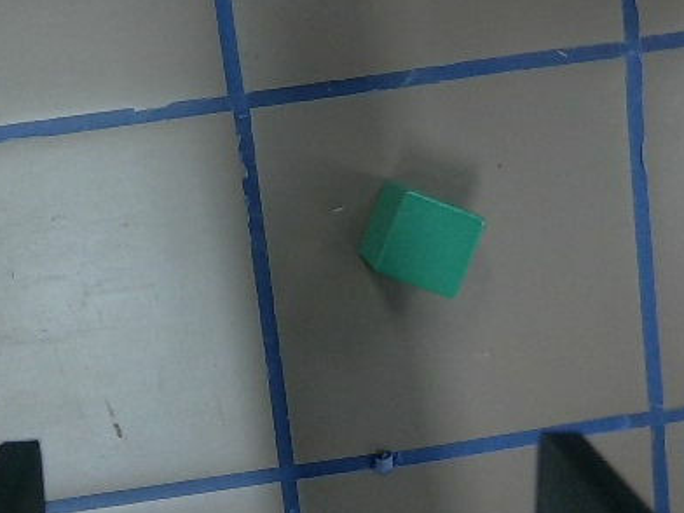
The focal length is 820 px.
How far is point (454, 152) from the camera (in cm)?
49.1
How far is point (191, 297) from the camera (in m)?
0.499
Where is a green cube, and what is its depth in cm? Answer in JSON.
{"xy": [419, 239], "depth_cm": 44.0}
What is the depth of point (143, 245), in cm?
49.2
